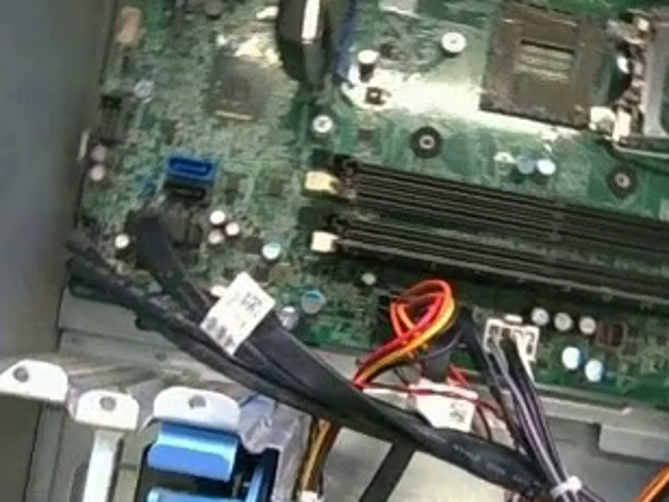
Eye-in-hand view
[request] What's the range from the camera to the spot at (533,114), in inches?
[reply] Roughly 12.6 inches
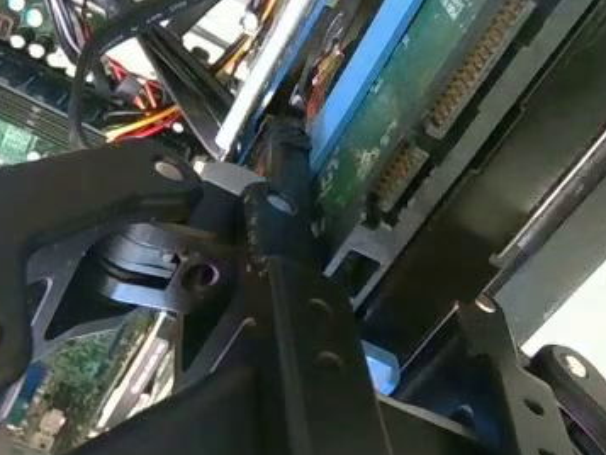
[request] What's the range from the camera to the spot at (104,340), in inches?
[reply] Roughly 16.0 inches
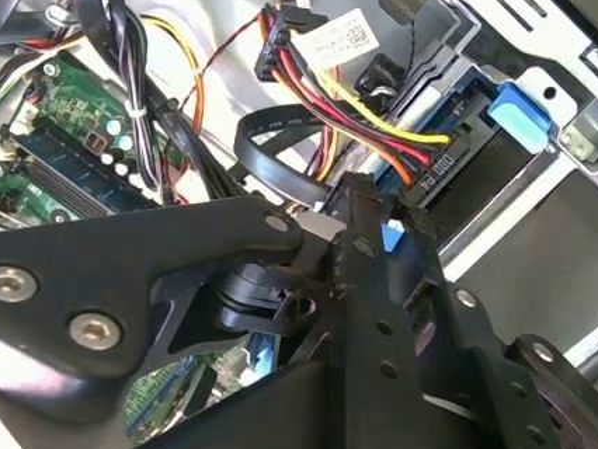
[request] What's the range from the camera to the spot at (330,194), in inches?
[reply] Roughly 6.3 inches
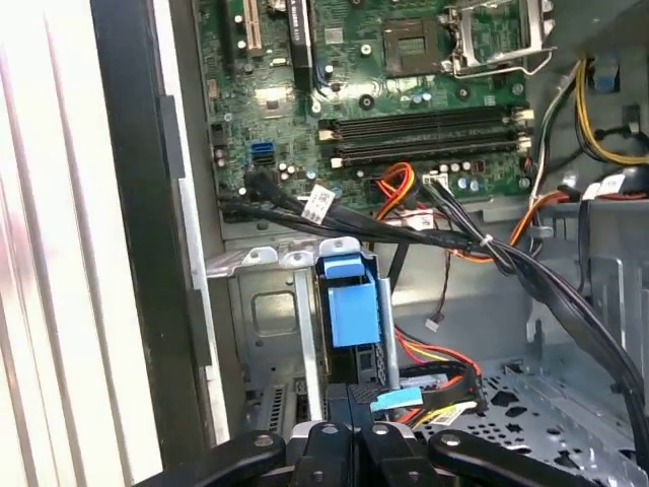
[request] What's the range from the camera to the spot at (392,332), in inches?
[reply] Roughly 7.3 inches
